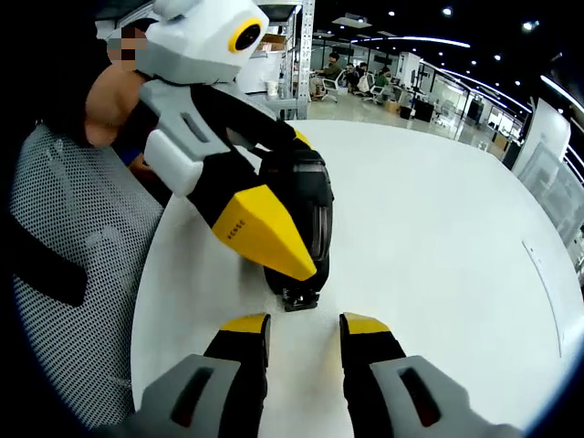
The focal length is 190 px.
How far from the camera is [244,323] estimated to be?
0.09 m

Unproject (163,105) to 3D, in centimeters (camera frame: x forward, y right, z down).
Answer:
(6.3, -6.5, -5.7)

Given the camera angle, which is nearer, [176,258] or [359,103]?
[176,258]

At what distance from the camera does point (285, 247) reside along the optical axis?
0.09m

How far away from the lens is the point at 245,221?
82mm

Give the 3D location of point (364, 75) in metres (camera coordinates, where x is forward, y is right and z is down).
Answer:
(3.435, 1.581, -3.583)

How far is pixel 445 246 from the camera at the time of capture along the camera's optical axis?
6.97 inches

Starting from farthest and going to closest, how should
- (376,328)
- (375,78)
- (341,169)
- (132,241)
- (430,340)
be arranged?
(375,78) → (341,169) → (132,241) → (430,340) → (376,328)

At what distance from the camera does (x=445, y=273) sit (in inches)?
6.05

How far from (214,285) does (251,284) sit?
0.106ft

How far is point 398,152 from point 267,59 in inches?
39.57

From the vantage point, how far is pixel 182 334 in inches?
4.49

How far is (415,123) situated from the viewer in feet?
10.14

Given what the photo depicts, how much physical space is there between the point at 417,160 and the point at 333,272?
316 millimetres

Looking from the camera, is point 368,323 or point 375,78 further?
point 375,78

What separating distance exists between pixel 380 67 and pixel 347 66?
968 millimetres

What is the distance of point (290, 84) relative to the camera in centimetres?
112.7

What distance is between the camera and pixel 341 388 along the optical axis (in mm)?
94

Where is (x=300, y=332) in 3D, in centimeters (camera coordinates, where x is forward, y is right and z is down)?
(12.5, 0.1, 7.8)

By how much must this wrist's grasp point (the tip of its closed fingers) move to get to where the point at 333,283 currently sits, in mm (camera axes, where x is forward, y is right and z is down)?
(27, 25, -13)

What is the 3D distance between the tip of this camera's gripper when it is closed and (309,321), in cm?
1.2

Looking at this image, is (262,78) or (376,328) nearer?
(376,328)

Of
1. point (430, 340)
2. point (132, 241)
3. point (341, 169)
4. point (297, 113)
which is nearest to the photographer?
point (430, 340)

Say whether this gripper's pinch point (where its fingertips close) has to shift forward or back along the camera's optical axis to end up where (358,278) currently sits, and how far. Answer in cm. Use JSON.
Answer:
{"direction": "forward", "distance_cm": 2.9}

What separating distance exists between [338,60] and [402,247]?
542.8 centimetres

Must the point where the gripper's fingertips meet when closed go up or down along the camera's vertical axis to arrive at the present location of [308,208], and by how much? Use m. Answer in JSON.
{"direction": "up", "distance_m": 0.071}

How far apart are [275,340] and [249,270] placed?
0.209 feet
